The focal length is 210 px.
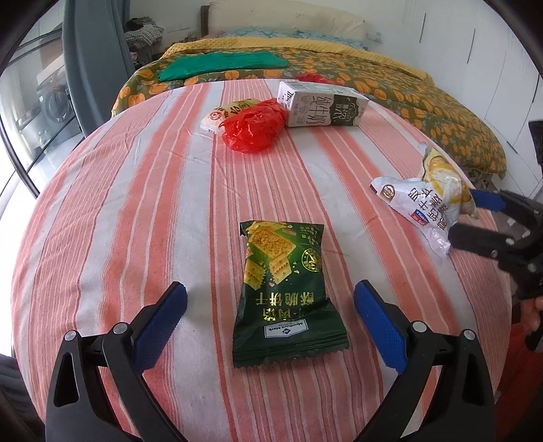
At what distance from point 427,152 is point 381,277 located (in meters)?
0.13

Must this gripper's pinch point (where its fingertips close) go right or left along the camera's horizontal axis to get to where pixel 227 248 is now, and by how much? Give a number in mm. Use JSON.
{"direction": "left", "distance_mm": 27}

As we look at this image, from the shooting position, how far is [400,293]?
0.12m

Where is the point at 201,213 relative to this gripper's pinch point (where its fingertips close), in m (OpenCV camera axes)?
(-0.051, -0.045, 0.016)

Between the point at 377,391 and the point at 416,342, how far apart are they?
5.9 centimetres

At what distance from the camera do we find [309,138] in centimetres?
21.7

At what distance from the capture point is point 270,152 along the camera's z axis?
19.5cm

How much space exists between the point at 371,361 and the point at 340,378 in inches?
0.81

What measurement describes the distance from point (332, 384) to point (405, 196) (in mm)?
143

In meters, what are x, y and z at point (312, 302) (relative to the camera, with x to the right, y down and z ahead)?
(0.021, 0.038, 0.099)

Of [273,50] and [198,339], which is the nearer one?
[198,339]

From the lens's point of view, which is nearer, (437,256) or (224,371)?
(224,371)

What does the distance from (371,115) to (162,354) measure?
1.335 feet

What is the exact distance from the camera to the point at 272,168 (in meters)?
0.18

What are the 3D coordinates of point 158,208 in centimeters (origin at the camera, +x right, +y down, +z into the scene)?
(-8.9, -1.6, 14.8)

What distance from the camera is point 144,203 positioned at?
0.494ft

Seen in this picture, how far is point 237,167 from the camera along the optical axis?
0.18m

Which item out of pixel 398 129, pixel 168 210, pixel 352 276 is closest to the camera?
pixel 352 276

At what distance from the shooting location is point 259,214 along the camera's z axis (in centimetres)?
14.9

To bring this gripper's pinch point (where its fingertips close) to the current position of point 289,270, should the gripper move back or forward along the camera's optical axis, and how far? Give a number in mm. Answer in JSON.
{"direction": "back", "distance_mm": 24}

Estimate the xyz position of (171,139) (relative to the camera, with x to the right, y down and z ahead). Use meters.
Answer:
(-0.116, -0.104, 0.209)

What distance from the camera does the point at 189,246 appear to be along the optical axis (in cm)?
13.0

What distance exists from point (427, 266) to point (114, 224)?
10.05 inches

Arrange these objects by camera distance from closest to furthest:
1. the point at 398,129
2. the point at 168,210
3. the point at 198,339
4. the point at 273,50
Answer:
the point at 198,339 → the point at 168,210 → the point at 398,129 → the point at 273,50

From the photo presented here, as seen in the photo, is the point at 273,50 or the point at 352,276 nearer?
the point at 352,276

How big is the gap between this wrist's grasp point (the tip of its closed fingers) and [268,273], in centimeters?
2.7

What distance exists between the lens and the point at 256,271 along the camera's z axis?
10.7 centimetres
